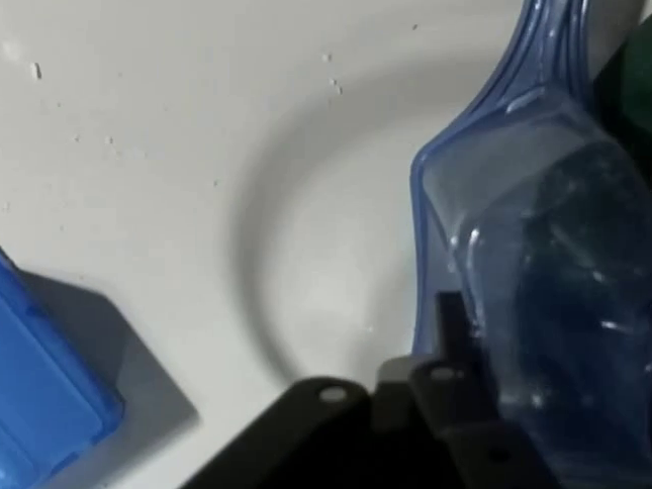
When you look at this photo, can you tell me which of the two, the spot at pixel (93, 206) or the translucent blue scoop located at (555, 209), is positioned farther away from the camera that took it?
The spot at pixel (93, 206).
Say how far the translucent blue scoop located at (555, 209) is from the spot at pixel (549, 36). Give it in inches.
Approximately 2.1 inches.
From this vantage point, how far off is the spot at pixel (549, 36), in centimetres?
Approximately 18.2 centimetres.
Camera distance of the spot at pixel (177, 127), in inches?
Approximately 8.2 inches.
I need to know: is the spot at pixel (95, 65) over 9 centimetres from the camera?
Yep.
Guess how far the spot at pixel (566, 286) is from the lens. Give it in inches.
Approximately 5.8 inches.
